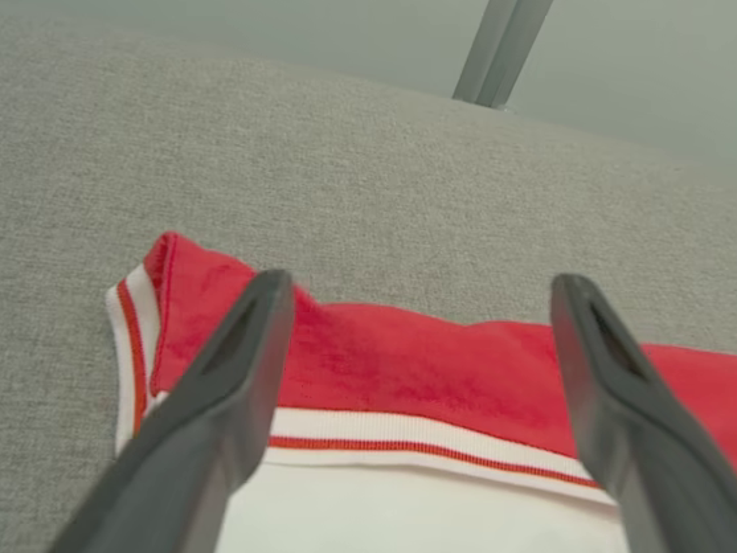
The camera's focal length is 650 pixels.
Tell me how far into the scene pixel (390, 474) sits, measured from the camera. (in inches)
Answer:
7.8 in or so.
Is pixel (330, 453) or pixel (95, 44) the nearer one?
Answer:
Pretty sure it's pixel (330, 453).
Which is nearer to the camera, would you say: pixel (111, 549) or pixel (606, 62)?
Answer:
pixel (111, 549)
